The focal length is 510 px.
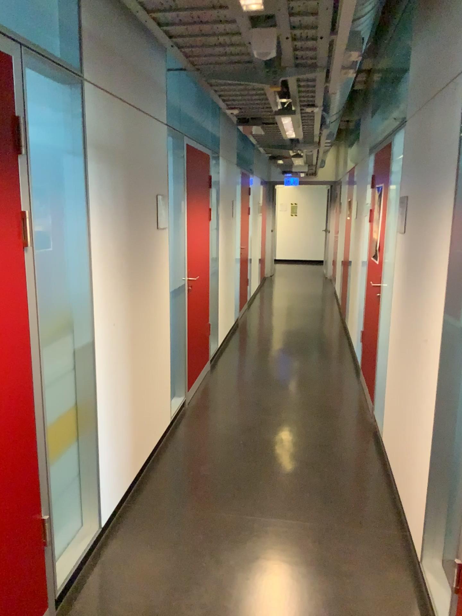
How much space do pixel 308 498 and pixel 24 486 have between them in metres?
1.70

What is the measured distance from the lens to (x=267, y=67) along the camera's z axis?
2520 mm

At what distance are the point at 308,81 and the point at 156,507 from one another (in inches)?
97.4

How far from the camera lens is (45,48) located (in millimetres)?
2119

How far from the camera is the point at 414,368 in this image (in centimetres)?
242

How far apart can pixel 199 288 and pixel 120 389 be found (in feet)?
7.14

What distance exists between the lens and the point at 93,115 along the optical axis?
7.31 ft

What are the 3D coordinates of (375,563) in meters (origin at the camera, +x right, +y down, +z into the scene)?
(0.68, 1.22, 2.38)

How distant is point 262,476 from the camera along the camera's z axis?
10.3 ft

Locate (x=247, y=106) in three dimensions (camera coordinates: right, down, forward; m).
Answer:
(0.12, -1.32, 3.44)

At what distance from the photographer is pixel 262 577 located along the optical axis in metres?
2.29

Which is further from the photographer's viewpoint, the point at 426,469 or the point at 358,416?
the point at 358,416

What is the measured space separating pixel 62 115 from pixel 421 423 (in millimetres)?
2011

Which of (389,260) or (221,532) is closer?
(221,532)

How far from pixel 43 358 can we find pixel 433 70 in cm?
208

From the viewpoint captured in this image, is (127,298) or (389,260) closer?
(127,298)

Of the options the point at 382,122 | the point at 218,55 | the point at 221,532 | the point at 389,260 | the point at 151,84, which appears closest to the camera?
the point at 218,55

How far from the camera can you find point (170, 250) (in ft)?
12.5

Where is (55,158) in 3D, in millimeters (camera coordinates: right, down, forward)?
(-734, -599, 2146)

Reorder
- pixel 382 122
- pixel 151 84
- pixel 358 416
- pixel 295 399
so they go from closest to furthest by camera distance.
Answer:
pixel 151 84 < pixel 382 122 < pixel 358 416 < pixel 295 399

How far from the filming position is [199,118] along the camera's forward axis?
151 inches

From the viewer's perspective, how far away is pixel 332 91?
2889mm

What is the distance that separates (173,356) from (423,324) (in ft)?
7.15
